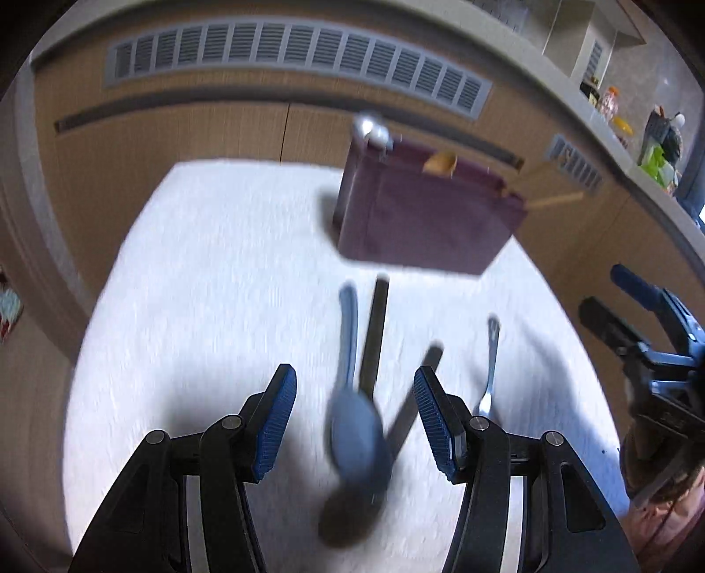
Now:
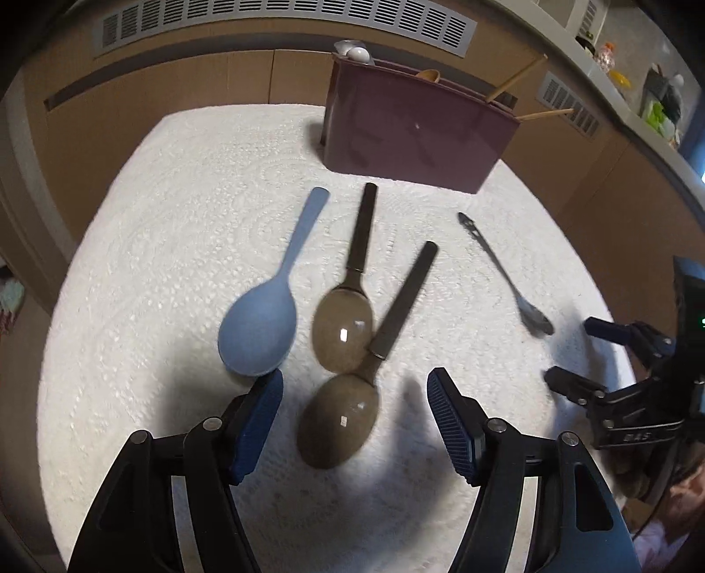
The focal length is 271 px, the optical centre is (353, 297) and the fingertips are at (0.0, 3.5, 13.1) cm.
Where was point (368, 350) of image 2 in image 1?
[377, 452]
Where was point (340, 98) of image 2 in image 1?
[358, 187]
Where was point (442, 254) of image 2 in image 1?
[446, 353]
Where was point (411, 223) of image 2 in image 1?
[419, 321]
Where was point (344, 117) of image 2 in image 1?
[361, 208]
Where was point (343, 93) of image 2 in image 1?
[361, 183]
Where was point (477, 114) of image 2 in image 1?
[490, 208]
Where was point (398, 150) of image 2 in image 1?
[410, 241]
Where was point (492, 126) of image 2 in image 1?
[502, 217]
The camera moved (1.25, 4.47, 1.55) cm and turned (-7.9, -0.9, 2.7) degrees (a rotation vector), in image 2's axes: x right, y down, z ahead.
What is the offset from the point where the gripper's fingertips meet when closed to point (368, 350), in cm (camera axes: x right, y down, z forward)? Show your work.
Same point in image 1: (377, 452)
Lens distortion: too large to triangulate
Depth ~ 13.6 cm
Right of the camera = (x - centre x) * depth / focal length = (368 - 353) * 13.6 / 271 = 0.8 cm
Down from the camera = (y - centre y) * depth / focal length = (350 - 297) * 13.6 / 271 = 2.7 cm
Offset = (right, down, depth) - fingertips = (0.8, 2.7, 13.6) - (0.0, 3.5, 13.1) = (0.8, -0.8, 0.5) cm
Between the fingers? maybe
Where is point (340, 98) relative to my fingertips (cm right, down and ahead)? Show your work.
Same point in image 1: (358, 187)
Lens distortion: too large to triangulate
Depth ~ 16.5 cm
Right of the camera ~ -1.0 cm
Down from the camera ~ -15.1 cm
Offset = (right, down, depth) - fingertips = (-1.0, -15.1, 16.5) - (0.0, 3.5, 13.1) = (-1.0, -18.6, 3.4) cm
Between the fingers? no
